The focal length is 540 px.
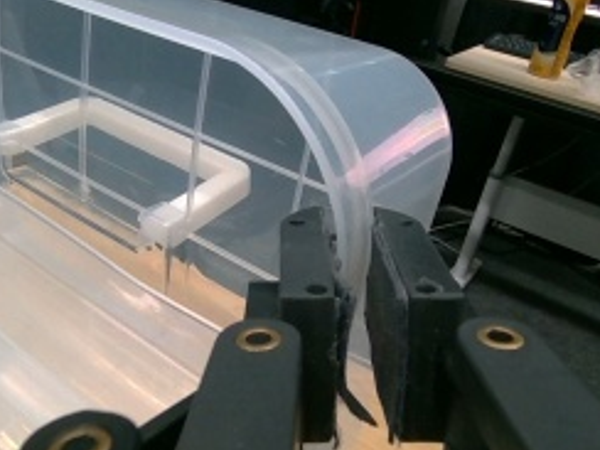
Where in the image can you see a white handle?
[119,161]

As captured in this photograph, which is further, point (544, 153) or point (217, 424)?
point (544, 153)

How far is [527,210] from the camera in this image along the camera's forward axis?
152.8 cm

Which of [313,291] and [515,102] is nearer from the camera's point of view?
[313,291]

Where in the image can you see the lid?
[372, 165]

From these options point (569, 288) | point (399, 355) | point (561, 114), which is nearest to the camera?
point (399, 355)

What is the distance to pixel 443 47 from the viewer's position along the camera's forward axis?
1.398 metres

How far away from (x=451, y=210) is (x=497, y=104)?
112.0 cm

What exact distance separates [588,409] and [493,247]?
1.982m

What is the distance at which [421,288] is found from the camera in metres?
0.082

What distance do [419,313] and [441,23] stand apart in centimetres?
152.7

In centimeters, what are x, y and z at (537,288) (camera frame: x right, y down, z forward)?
(77.3, 20.8, 173.9)

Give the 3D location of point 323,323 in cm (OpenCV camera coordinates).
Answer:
(0.4, 1.5, 8.1)

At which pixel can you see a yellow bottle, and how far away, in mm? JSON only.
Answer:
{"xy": [564, 18], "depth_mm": 1028}

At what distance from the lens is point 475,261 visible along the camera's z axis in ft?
5.715

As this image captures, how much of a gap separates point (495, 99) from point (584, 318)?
101.2 centimetres

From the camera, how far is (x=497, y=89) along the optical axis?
36.66 inches

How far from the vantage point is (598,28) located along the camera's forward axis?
1.256 m

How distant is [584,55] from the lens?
1.289 metres

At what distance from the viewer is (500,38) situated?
129.3 cm
